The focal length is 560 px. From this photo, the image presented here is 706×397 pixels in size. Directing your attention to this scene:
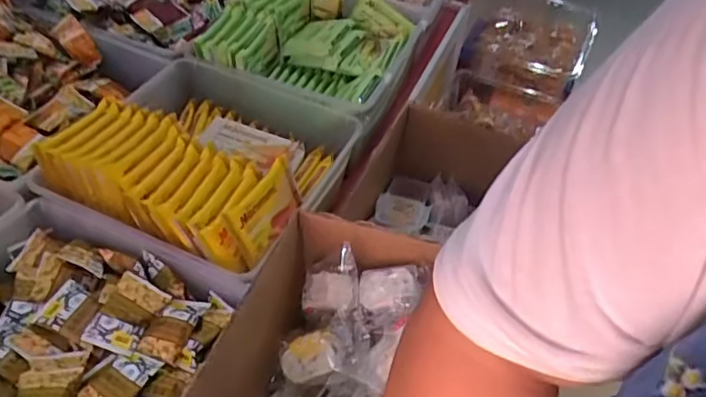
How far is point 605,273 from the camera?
0.686ft

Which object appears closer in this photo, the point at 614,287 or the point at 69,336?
the point at 614,287

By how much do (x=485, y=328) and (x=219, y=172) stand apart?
0.436 m

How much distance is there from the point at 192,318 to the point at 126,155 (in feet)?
0.692

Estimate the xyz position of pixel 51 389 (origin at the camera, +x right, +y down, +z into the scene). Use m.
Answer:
(-0.262, 0.166, 0.487)

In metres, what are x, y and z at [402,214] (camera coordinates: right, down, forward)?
(0.080, 0.026, 0.899)

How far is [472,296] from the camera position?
0.268 metres

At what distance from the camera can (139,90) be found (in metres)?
0.843

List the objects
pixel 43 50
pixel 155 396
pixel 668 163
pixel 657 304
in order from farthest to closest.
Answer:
pixel 43 50
pixel 155 396
pixel 657 304
pixel 668 163

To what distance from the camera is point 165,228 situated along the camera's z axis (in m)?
0.584

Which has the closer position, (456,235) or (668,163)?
(668,163)

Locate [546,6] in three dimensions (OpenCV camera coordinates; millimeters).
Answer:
(666, -661, 1922)

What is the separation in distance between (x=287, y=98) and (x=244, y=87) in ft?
0.205

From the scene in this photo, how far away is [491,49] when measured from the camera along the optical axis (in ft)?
5.079

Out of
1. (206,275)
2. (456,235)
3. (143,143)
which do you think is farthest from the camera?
(143,143)

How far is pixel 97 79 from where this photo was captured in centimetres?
83.9

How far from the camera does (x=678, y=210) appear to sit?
0.182 metres

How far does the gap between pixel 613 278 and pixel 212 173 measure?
1.633ft

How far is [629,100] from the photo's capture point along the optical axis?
198mm

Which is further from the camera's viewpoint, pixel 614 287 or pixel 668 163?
pixel 614 287

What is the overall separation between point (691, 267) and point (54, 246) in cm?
61.9

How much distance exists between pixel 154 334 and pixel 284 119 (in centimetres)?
37.7

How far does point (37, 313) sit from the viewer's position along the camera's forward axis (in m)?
0.561
